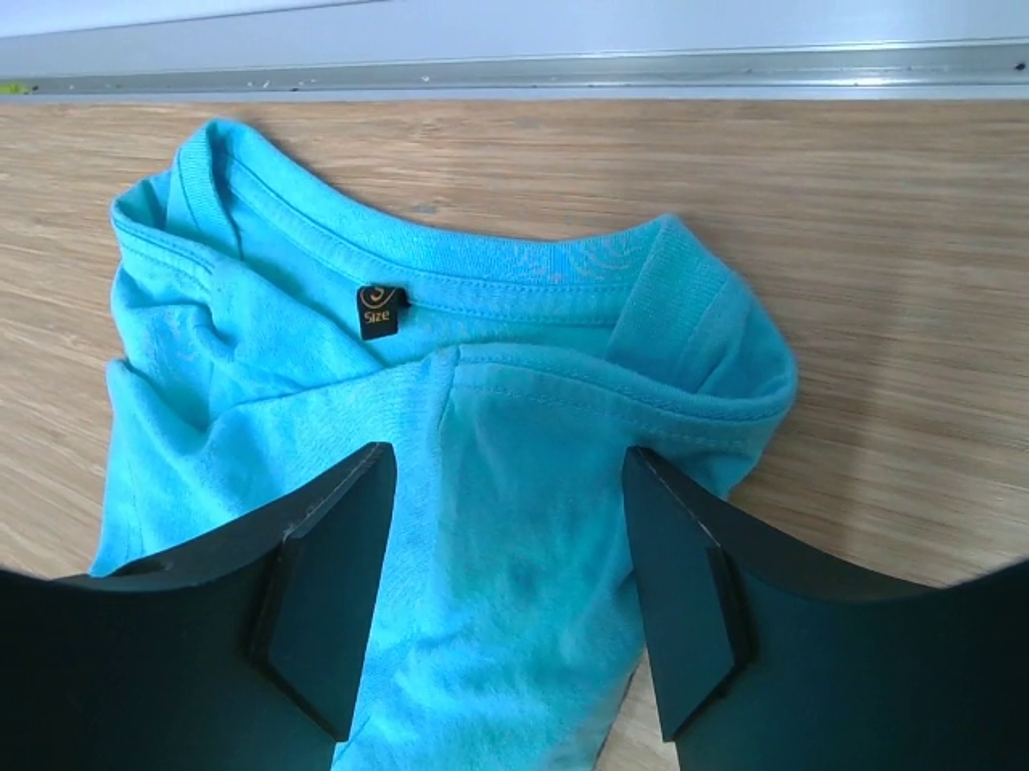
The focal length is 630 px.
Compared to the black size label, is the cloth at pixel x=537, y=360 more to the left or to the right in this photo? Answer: Right.
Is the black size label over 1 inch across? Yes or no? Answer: No.
